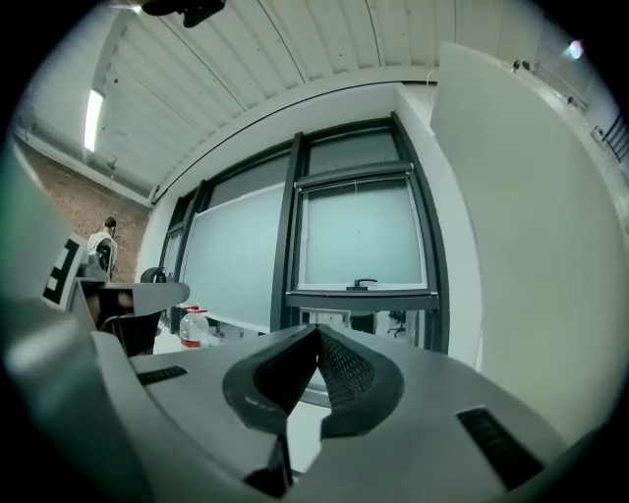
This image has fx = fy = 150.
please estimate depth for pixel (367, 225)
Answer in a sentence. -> The range from the camera to pixel (367, 225) is 904 mm.
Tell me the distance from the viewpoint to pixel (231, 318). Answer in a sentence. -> From where the picture was taken, pixel (231, 318) is about 1076 mm away.
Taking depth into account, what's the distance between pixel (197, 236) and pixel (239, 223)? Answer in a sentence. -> Pixel (197, 236) and pixel (239, 223) are 852 mm apart.
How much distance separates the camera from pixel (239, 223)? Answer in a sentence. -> The distance from the camera to pixel (239, 223) comes out to 1324 mm.
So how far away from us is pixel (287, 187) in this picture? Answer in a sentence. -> The distance from the camera to pixel (287, 187) comes out to 1076 mm.
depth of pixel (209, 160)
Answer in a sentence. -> From the viewpoint of this photo, pixel (209, 160) is 1536 mm away.
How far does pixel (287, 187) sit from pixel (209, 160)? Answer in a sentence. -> The 3D distance between pixel (209, 160) and pixel (287, 187) comes to 1468 mm.
